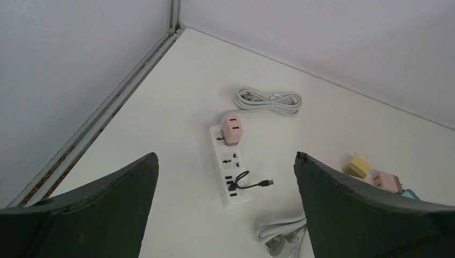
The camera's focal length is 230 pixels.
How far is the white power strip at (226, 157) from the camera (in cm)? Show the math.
Real size ≈ 15.8 cm
Endpoints: (219, 125), (239, 206)
Size in pixels = √((239 - 219)² + (206 - 125)²) = 83 px
Distance from the camera = focal length × real size / size in pixels = 230 × 15.8 / 83 = 43.8 cm
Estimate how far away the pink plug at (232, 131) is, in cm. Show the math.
Real size ≈ 5.6 cm
Endpoints: (228, 115), (236, 144)
Size in pixels = √((236 - 228)² + (144 - 115)²) = 30 px
Distance from the camera = focal length × real size / size in pixels = 230 × 5.6 / 30 = 42.9 cm
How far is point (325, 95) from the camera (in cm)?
65.9
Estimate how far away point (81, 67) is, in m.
0.41
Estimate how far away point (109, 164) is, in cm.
39.7
